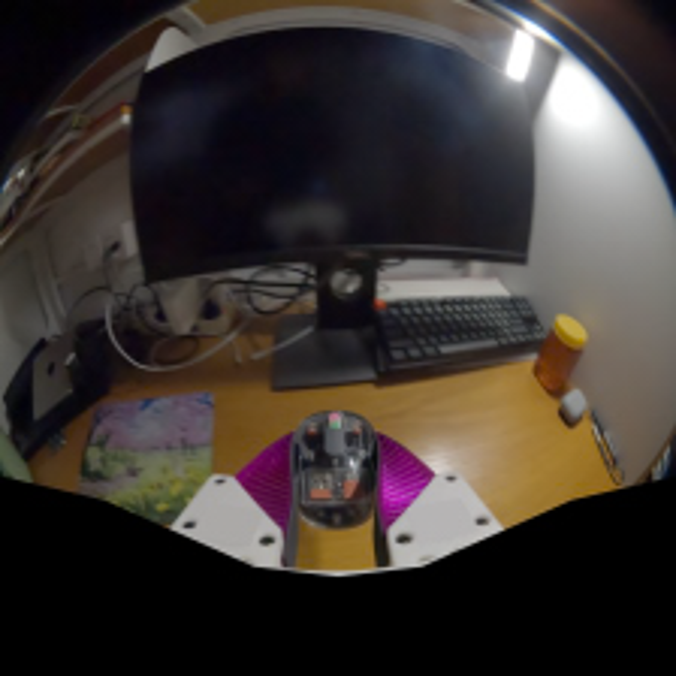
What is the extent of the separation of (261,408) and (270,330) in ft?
0.615

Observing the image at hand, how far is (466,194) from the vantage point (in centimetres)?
26.9

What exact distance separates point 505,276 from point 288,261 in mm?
528

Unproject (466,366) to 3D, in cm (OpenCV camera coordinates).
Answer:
(21.0, 4.9, 39.7)

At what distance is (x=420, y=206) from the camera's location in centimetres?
27.5

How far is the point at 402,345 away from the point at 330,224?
195 mm

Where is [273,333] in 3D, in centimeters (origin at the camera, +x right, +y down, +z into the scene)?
(-12.3, -0.7, 49.0)

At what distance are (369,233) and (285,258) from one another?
0.101m

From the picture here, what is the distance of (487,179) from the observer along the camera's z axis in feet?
0.846

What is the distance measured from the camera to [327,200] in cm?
26.1

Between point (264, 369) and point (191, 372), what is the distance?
0.133 meters

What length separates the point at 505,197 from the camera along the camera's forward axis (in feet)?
0.893

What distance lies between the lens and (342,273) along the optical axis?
0.425 metres

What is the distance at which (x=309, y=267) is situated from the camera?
586 mm

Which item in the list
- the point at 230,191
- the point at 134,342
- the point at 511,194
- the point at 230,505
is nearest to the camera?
the point at 230,505

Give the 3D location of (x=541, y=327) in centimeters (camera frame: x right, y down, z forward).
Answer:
(41.6, -2.0, 42.0)

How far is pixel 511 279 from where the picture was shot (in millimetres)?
516

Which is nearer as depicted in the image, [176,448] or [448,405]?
[176,448]

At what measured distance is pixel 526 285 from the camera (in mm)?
469

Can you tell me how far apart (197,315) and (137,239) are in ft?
0.809

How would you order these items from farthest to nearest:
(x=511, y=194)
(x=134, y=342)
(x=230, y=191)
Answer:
1. (x=134, y=342)
2. (x=511, y=194)
3. (x=230, y=191)

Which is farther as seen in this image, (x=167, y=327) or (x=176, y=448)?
(x=167, y=327)

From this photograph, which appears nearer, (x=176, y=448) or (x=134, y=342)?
(x=176, y=448)
